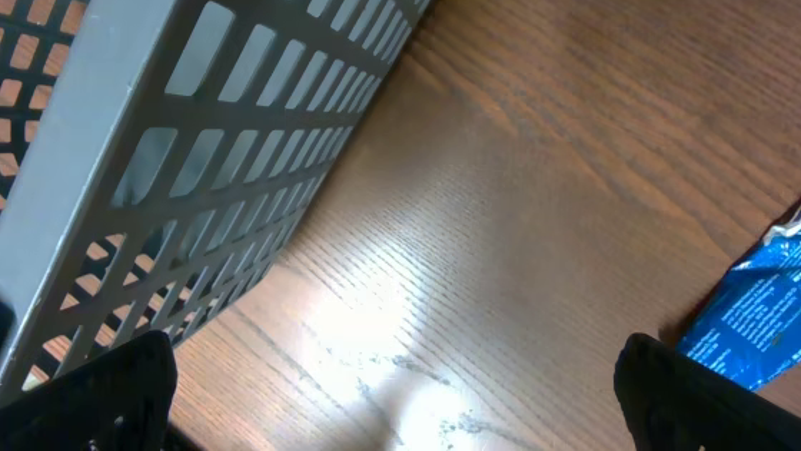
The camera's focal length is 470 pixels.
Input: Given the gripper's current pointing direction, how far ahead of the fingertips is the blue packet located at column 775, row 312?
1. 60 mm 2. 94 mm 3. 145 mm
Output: 3
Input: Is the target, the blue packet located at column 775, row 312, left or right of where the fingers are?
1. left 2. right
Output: 2
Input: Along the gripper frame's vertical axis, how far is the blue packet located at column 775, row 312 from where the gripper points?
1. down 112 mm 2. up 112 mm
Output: 1
